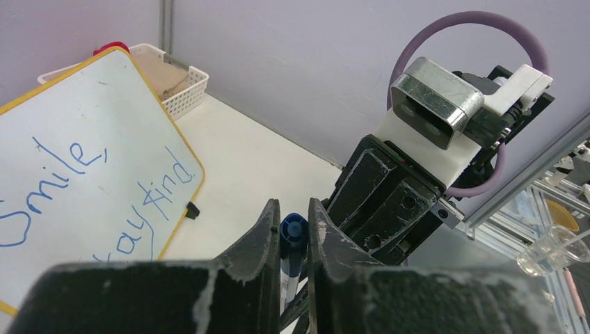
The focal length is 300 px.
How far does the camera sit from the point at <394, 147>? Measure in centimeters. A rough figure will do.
20 cm

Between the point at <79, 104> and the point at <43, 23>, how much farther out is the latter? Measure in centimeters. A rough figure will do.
22 cm

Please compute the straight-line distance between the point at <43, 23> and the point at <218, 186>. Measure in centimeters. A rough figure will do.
48 cm

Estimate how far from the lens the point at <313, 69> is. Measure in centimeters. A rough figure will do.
77 cm

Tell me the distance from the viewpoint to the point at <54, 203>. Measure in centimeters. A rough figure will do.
34 cm

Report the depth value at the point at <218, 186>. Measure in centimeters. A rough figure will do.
64 cm

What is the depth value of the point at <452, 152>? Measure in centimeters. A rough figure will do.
17 cm

